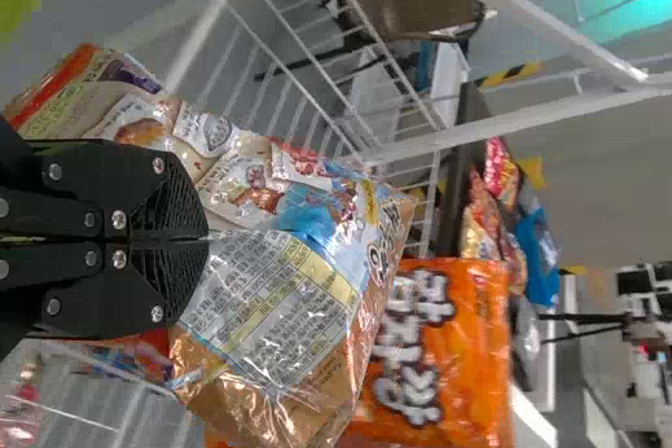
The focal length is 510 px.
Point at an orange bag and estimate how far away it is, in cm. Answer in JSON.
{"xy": [434, 394], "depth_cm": 36.6}
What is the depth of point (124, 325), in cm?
12.9
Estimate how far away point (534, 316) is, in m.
1.66
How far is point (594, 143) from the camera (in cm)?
192.5
